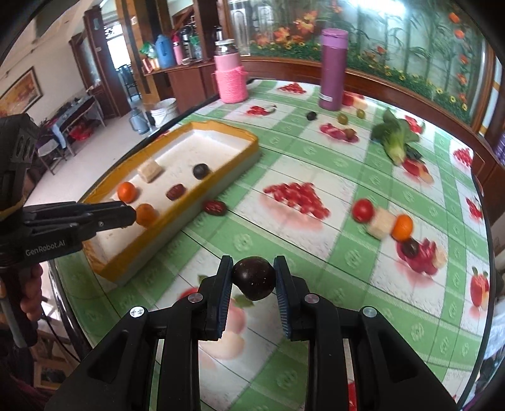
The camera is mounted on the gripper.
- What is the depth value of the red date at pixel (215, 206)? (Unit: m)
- The distance between the lens and the red date at pixel (215, 206) is 0.241 m.
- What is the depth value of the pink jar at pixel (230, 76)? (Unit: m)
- The distance between the lens and the pink jar at pixel (230, 76) is 0.403 m.
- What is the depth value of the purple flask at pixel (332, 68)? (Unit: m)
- The distance between the lens and the purple flask at pixel (332, 68) is 0.330 m.
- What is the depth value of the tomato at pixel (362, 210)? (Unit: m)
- The distance between the lens and the tomato at pixel (362, 210) is 0.209 m.
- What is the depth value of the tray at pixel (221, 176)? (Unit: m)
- The distance between the lens and the tray at pixel (221, 176) is 0.252 m.
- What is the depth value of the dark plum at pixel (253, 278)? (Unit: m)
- The distance between the lens and the dark plum at pixel (253, 278) is 0.105 m.
